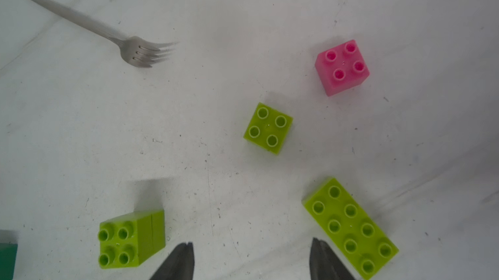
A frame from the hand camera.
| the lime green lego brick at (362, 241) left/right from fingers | Right 8.1 centimetres. |
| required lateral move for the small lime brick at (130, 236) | Left. |
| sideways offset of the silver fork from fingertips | Left 11.7 centimetres. |
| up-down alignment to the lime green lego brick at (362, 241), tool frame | Down 5.2 centimetres. |
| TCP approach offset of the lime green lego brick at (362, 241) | 4.8 centimetres. |
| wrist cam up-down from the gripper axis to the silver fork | Up 5.1 centimetres. |
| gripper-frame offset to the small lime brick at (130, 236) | Left 8.9 centimetres, down 5.1 centimetres, forward 4.9 centimetres. |
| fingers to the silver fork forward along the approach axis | 17.9 centimetres. |
